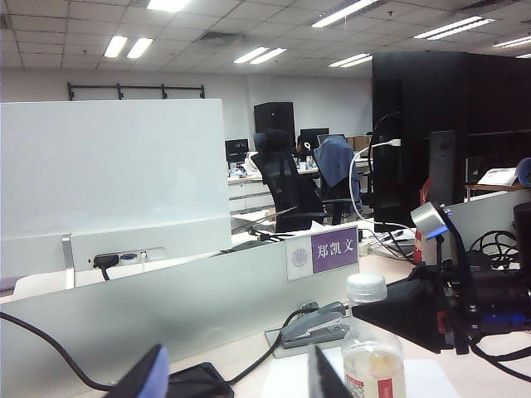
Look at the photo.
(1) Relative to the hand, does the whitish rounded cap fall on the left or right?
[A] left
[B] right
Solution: [B]
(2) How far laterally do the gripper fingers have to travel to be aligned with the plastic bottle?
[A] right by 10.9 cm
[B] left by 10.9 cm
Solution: [A]
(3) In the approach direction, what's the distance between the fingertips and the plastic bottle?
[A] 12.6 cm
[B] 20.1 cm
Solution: [B]
